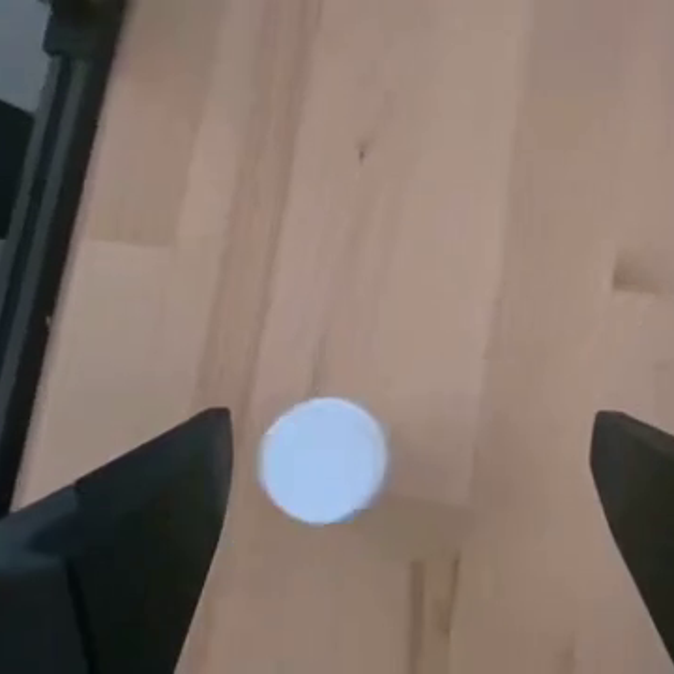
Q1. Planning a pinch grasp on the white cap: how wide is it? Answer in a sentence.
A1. Side to side, the width of the white cap is about 0.038 metres.

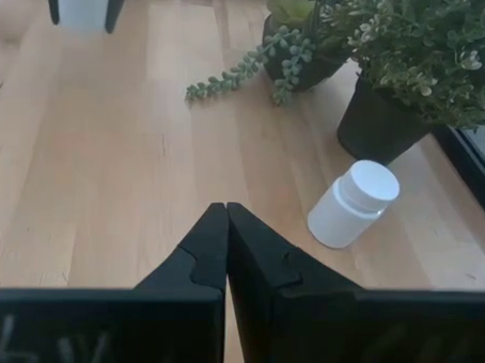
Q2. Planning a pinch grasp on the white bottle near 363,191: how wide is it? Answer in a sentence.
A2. Side to side, the width of the white bottle near 363,191 is about 0.038 metres.

